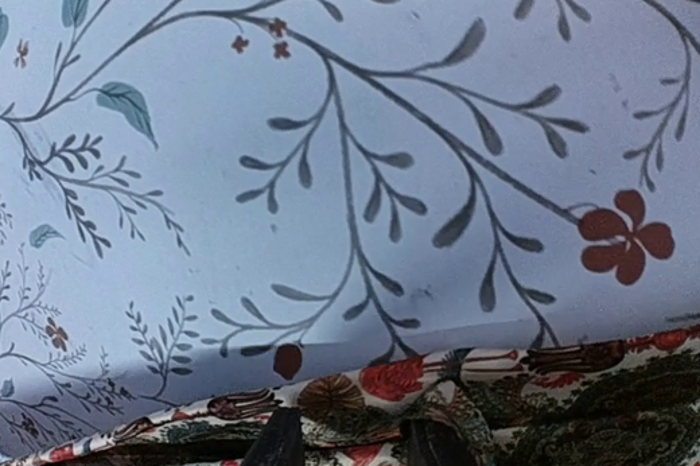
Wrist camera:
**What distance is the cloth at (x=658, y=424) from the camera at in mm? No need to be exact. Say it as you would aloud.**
seventy-four millimetres

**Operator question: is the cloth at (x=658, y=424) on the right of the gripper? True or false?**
true

